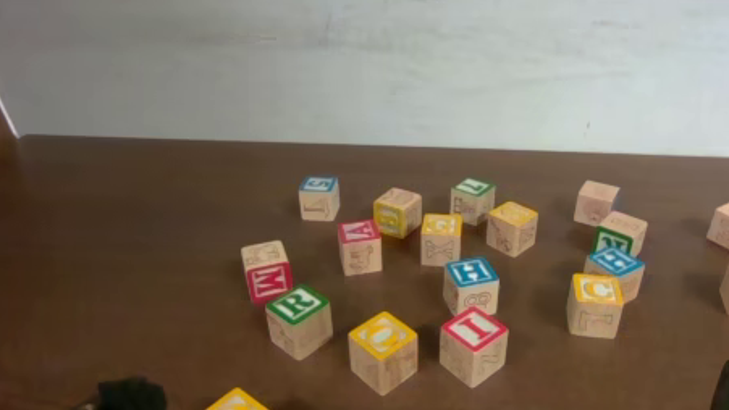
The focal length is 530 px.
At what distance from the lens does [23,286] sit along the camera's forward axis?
437mm

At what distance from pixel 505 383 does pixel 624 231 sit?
0.555 ft

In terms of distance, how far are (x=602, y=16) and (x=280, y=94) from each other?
371 mm

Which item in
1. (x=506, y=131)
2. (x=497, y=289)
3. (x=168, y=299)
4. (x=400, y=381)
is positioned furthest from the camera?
(x=506, y=131)

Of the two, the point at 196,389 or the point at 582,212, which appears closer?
the point at 196,389

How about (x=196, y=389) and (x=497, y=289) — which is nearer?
(x=196, y=389)

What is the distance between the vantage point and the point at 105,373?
0.346m

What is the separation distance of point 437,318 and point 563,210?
19.8cm

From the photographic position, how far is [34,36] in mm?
666

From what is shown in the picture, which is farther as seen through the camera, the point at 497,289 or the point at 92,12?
the point at 92,12

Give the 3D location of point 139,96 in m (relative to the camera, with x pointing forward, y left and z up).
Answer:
(0.679, 0.273, 0.133)

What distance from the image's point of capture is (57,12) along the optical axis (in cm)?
64.5

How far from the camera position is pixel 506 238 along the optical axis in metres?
0.422

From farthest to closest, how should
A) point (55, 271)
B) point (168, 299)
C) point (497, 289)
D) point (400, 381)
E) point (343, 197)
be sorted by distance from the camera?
point (343, 197) > point (55, 271) > point (168, 299) > point (497, 289) > point (400, 381)

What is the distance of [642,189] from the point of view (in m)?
0.515

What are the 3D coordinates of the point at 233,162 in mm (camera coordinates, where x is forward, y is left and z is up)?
(627, 149, 49)

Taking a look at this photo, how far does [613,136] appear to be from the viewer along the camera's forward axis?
589 mm

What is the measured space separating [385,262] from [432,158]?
21.3 cm

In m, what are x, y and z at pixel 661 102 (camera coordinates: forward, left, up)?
(0.560, -0.335, 0.116)

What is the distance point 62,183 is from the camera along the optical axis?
23.76 inches

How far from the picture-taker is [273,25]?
0.602 meters

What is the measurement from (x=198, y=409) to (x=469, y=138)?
43.1 centimetres

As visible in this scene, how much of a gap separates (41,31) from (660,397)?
738 millimetres
